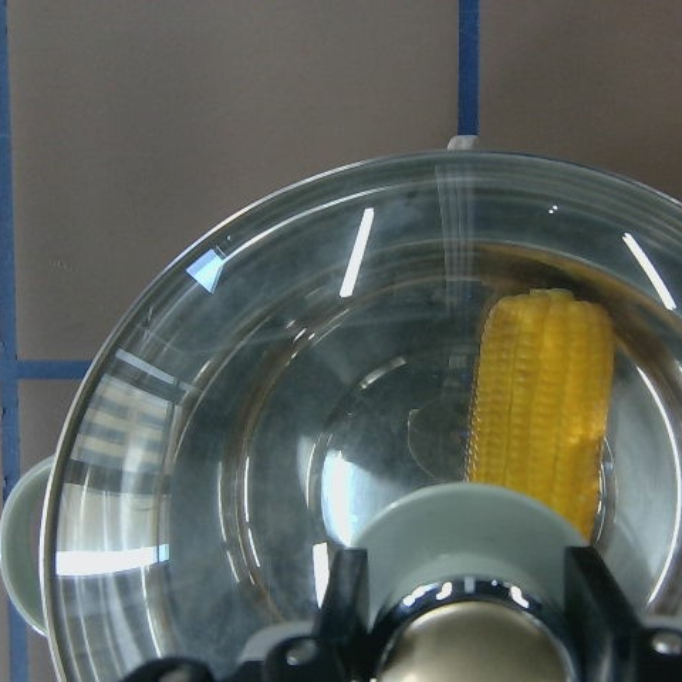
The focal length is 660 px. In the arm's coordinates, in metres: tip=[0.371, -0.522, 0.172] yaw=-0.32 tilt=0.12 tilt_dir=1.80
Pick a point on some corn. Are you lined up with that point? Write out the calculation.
Corn: at (546, 358)
Spot straight below the gripper: (465, 583)
Gap right in the picture ≈ 0.030 m
Gap up in the picture ≈ 0.053 m
Picture right, in the arm's axes = (cos(yaw), sin(yaw)) = (cos(-0.32), sin(-0.32)) = (0.949, -0.315)
Picture up, in the arm's axes = (-sin(yaw), cos(yaw)) = (0.315, 0.949)
Move = gap right × picture right + gap up × picture up = 0.030 × (0.949, -0.315) + 0.053 × (0.315, 0.949) = (0.045, 0.041) m
Target = tip + move = (0.371, -0.522) + (0.045, 0.041) = (0.416, -0.481) m
Length of the move = √(0.045² + 0.041²) = 0.061 m
Lined up (within 0.02 m)? 0.061 ≥ 0.02, so no
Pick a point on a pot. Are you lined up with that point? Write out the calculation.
Pot: at (280, 390)
Spot straight below the gripper: (465, 583)
Gap right in the picture ≈ -0.069 m
Gap up in the picture ≈ 0.042 m
Picture right, in the arm's axes = (cos(yaw), sin(yaw)) = (cos(-0.32), sin(-0.32)) = (0.949, -0.315)
Picture up, in the arm's axes = (-sin(yaw), cos(yaw)) = (0.315, 0.949)
Move = gap right × picture right + gap up × picture up = -0.069 × (0.949, -0.315) + 0.042 × (0.315, 0.949) = (-0.052, 0.062) m
Target = tip + move = (0.371, -0.522) + (-0.052, 0.062) = (0.319, -0.460) m
Length of the move = √((-0.052)² + 0.062²) = 0.081 m
Lined up (within 0.02 m)? 0.081 ≥ 0.02, so no
